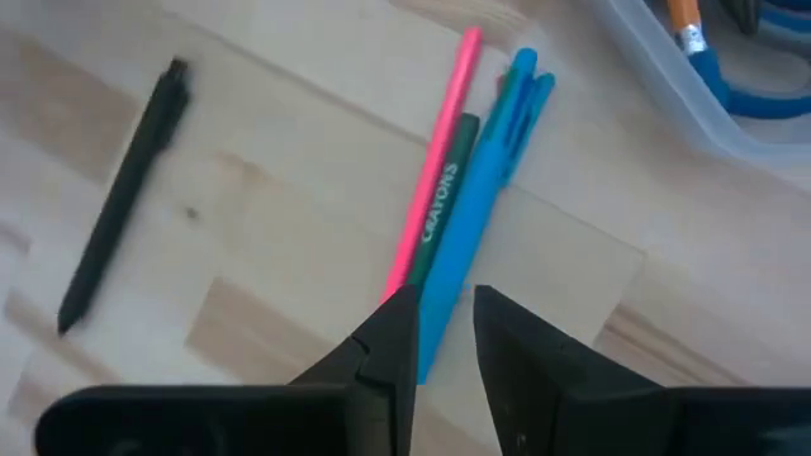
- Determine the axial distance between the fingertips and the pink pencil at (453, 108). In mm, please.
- Looks like 71mm.
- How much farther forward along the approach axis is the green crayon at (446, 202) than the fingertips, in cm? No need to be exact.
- Still 6cm.
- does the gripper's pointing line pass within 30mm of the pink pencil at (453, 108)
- no
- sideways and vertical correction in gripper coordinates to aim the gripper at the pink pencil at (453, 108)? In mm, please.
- Go 7mm right and 44mm up.
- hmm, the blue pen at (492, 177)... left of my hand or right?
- I'm going with right.
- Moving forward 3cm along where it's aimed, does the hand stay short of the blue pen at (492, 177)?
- yes
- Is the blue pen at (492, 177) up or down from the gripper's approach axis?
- You'd move up.
